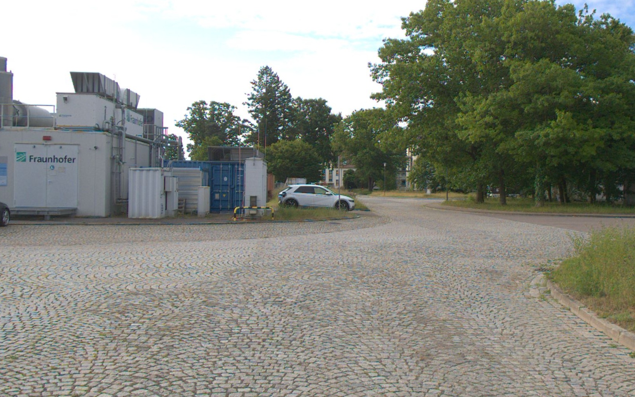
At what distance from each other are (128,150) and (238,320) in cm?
2611

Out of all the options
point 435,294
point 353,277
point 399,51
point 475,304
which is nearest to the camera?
point 475,304

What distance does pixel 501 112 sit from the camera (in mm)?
41948

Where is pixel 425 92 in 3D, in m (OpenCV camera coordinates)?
(8.06, -7.56, 49.33)

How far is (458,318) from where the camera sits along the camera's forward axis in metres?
8.53

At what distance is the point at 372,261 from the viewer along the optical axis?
14.7 meters

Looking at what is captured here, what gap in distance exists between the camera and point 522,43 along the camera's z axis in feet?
149

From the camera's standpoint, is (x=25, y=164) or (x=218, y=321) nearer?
(x=218, y=321)

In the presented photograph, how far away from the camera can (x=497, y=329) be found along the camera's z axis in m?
8.00

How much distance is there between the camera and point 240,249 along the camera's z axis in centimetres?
1663

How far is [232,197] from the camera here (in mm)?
34949

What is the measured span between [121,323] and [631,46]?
166 ft

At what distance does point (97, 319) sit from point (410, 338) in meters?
3.59

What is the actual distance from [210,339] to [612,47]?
49.4 meters

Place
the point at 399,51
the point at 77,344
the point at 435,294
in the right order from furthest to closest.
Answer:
the point at 399,51, the point at 435,294, the point at 77,344

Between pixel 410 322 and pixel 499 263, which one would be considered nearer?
pixel 410 322

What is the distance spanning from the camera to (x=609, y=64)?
44.1 metres

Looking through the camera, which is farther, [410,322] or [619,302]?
[619,302]

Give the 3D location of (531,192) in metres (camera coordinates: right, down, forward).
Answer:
(17.32, -0.46, 53.17)

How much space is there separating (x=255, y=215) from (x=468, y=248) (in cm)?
1418

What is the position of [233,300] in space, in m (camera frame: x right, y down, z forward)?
(-1.15, 1.34, 9.29)

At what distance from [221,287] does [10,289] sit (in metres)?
2.94

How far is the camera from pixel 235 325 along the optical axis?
25.1ft
